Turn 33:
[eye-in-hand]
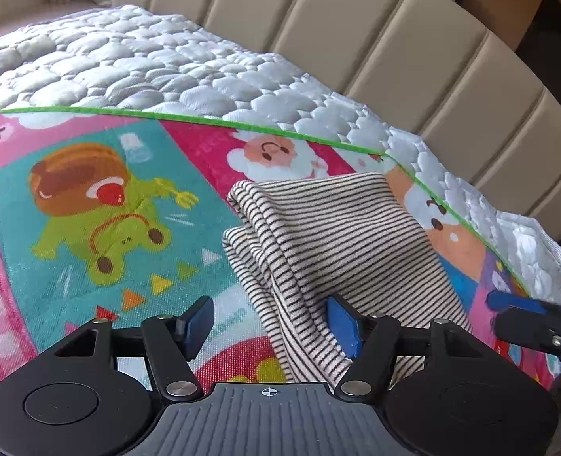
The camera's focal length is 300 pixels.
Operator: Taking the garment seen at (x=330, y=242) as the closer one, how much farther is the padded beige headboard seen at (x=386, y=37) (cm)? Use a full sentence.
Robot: Subtracting the depth of the garment seen at (x=330, y=242) from that of the padded beige headboard seen at (x=386, y=37) gives 31.7 cm.
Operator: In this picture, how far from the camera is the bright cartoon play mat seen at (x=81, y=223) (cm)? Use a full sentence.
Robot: Seen from the camera, the bright cartoon play mat seen at (x=81, y=223) lies at a depth of 17.9 cm.
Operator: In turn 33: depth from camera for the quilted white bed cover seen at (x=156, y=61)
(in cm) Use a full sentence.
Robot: The quilted white bed cover seen at (x=156, y=61) has a depth from the camera of 37.1 cm.
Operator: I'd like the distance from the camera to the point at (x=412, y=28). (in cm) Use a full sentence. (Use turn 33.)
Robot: The camera's distance to the point at (x=412, y=28) comes out to 44.5 cm.
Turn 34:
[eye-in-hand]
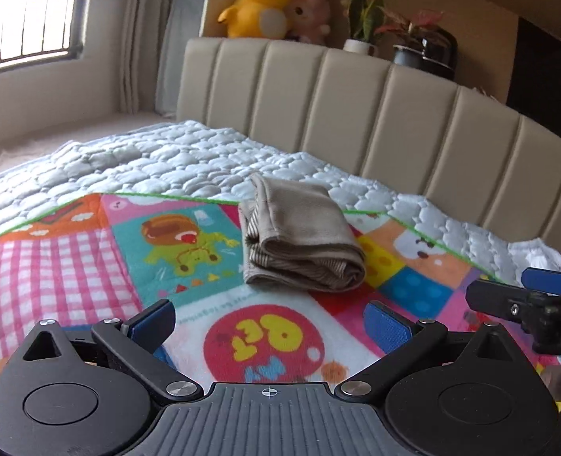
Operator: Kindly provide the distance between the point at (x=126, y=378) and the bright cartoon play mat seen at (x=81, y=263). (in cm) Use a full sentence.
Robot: A string stretched from the point at (x=126, y=378) to the bright cartoon play mat seen at (x=81, y=263) would measure 33.6 cm.
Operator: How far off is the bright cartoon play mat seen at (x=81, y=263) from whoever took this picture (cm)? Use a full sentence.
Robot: Relative to the camera, the bright cartoon play mat seen at (x=81, y=263) sits at a depth of 31.7 cm.
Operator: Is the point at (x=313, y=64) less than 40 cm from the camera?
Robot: no
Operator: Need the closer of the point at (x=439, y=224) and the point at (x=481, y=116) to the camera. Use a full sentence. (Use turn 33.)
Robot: Of the point at (x=481, y=116) and the point at (x=439, y=224), the one nearer the lens is the point at (x=439, y=224).
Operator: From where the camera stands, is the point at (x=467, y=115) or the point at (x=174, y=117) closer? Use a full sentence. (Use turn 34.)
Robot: The point at (x=467, y=115) and the point at (x=174, y=117) differ in depth, and the closer of them is the point at (x=467, y=115).
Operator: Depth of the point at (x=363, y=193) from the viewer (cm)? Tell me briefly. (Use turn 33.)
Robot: The scene depth at the point at (x=363, y=193) is 19.5 cm.
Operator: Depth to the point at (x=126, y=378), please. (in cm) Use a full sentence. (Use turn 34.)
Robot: The estimated depth of the point at (x=126, y=378) from the camera is 6.1 cm.
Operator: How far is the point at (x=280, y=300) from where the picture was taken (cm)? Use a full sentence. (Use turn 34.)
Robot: The image puts the point at (x=280, y=300) at a depth of 35.2 cm.
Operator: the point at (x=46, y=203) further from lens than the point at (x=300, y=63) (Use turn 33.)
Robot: no
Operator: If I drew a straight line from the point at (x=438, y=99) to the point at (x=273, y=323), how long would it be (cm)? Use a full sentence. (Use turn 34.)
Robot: The vector from the point at (x=438, y=99) to the point at (x=273, y=323) has a length of 65.1 cm.
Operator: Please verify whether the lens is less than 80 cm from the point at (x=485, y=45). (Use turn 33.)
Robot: yes
